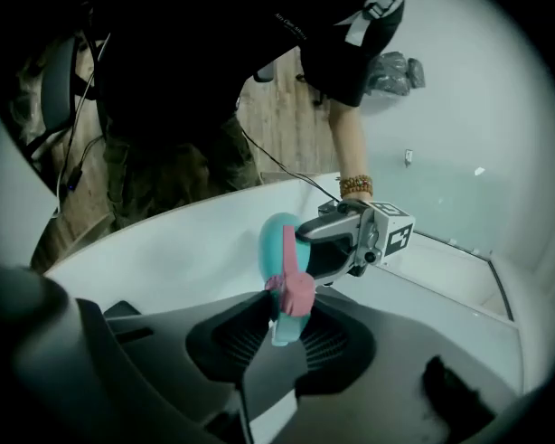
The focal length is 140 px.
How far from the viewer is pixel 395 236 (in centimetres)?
16.7

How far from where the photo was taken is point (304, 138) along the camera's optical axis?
54.59 inches

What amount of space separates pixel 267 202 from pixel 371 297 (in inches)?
32.02

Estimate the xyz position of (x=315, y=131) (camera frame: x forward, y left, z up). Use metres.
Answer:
(1.471, -0.453, 1.116)

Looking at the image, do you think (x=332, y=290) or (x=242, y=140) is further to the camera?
(x=332, y=290)

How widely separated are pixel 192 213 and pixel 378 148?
207.7 centimetres

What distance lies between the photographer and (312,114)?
1.35 metres

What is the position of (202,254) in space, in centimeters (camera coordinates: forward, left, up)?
(25.6, 15.3, -6.6)

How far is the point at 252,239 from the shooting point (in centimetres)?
33.2

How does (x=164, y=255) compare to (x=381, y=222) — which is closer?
(x=381, y=222)

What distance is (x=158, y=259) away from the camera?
19.6 centimetres

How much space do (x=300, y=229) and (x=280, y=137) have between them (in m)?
1.30

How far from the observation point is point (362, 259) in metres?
0.20

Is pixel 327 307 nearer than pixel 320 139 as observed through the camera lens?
Yes

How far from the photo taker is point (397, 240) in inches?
6.72

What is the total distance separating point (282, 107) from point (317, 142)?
0.67 meters

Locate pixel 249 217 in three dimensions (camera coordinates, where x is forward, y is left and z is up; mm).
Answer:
(307, 65, 10)

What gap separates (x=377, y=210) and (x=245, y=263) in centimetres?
31.0

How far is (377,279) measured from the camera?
73.3 cm

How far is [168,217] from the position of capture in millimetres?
194

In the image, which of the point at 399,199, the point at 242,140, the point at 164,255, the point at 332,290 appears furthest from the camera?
the point at 399,199

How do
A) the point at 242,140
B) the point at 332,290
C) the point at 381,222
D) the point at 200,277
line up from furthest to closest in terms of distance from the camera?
the point at 332,290
the point at 242,140
the point at 200,277
the point at 381,222

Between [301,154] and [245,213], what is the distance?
1.40 m
